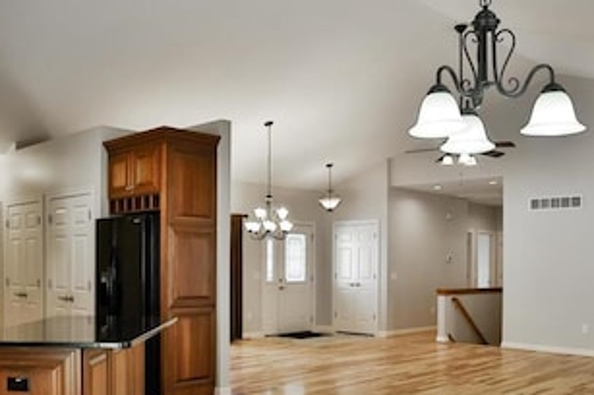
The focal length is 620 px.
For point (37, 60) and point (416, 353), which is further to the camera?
point (416, 353)

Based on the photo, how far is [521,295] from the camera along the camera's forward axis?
30.7 ft

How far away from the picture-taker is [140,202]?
18.8 feet

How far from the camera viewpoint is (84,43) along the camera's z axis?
5.74 meters

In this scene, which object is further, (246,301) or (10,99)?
(246,301)

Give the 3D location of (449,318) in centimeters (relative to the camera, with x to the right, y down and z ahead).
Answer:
(256, 206, 1043)

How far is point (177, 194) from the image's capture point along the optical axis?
17.9 feet

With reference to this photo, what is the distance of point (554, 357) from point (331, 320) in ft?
14.2

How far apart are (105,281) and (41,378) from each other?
2841 millimetres

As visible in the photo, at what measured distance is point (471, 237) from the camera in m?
13.6

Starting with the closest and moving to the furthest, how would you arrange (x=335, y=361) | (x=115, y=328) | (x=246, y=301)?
(x=115, y=328)
(x=335, y=361)
(x=246, y=301)

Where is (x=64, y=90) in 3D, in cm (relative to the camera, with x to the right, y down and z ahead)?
(-238, -108, 636)

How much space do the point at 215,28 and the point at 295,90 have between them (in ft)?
6.27

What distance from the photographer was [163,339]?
523cm

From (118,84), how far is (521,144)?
6020mm

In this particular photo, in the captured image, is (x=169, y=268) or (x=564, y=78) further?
(x=564, y=78)

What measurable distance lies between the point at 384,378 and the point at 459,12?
3.86 meters

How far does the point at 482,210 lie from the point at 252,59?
8.83m

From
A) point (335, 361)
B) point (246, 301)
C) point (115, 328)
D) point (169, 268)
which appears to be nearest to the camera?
point (115, 328)

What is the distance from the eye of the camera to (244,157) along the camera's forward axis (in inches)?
387

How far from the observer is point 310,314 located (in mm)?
11734

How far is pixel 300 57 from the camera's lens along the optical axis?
6.97 meters

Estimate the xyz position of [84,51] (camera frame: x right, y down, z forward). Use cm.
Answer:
(-200, -134, 585)
